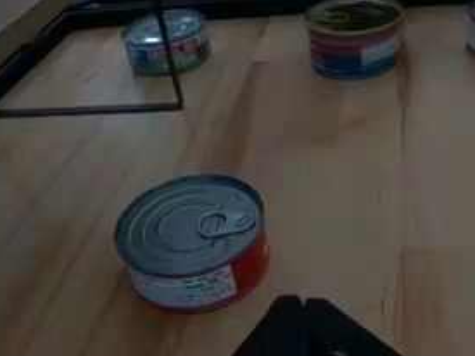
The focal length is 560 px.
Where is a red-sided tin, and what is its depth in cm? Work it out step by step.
Location: (196, 242)
Edge pixels: (121, 257), (265, 228)
Size in pixels = sqrt((265 - 121)^2 + (257 - 228)^2) = 147 px
Actual size: about 7.8 cm
Depth = focal length * actual size / size in pixels = 560 * 7.8 / 147 = 29.7 cm
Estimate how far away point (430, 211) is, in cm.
34.3
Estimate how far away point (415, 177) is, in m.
0.37
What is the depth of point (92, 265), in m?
0.34
